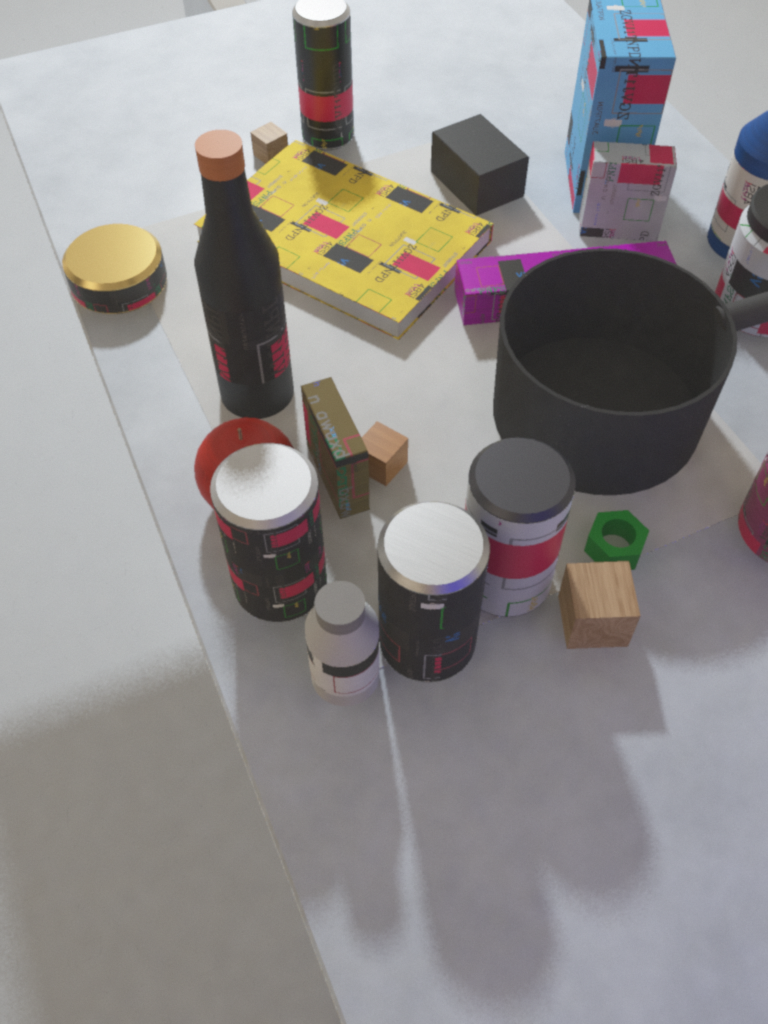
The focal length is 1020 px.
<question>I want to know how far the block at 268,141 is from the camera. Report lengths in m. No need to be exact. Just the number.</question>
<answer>0.98</answer>
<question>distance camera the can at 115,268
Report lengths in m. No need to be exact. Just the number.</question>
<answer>0.86</answer>
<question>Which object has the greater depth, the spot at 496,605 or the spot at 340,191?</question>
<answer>spot at 340,191</answer>
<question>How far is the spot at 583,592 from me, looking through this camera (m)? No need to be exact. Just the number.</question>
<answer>0.67</answer>
